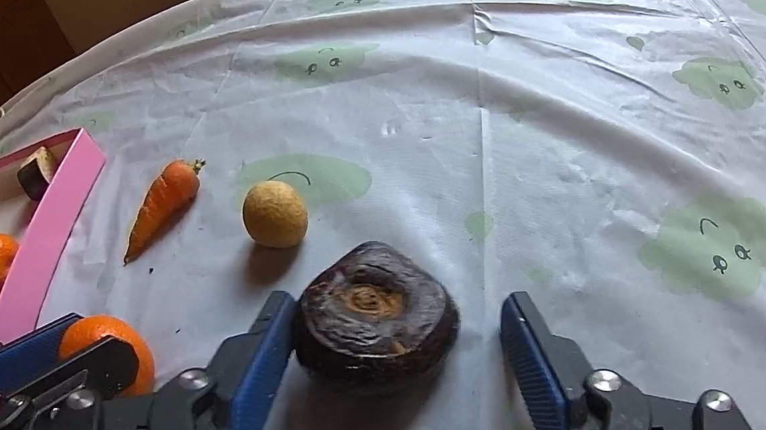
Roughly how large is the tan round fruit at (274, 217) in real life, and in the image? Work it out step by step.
Physical span ≈ 2.5 cm
Endpoints: (274, 181), (274, 247)
Apparent span = 247 − 181 = 66 px
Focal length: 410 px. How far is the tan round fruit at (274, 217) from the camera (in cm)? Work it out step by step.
Distance from the camera = focal length × physical span / apparent span = 410 × 2.5 / 66 = 15.5 cm
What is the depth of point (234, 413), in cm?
6.8
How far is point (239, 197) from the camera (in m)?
0.180
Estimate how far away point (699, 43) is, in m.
0.192
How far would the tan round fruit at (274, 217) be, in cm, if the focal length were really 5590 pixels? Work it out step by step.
Distance from the camera = focal length × physical span / apparent span = 5590 × 2.5 / 66 = 211.7 cm
